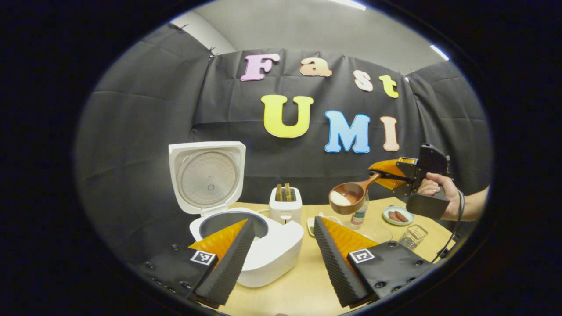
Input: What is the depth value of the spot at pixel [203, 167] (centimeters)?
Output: 37.1
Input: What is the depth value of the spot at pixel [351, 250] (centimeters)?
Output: 7.1
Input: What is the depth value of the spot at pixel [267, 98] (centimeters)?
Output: 87.1
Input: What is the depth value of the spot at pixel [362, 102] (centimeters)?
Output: 86.9
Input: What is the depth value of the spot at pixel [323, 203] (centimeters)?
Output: 95.1
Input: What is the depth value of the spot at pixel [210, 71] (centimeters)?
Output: 81.9
